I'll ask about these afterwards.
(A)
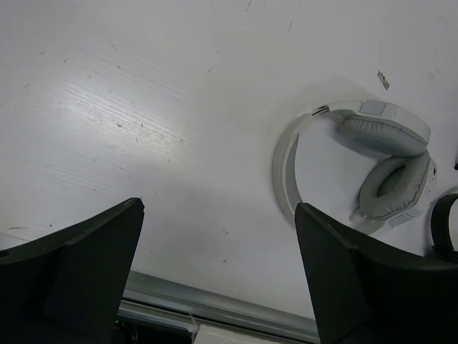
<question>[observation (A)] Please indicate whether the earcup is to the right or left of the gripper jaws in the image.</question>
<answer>right</answer>
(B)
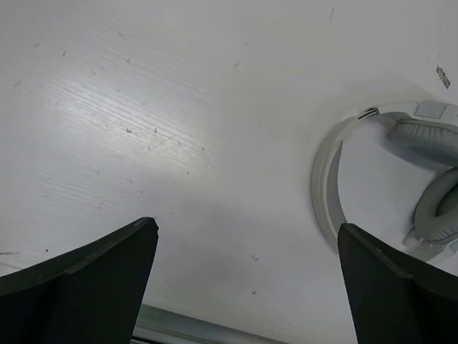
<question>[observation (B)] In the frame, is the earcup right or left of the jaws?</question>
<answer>right</answer>
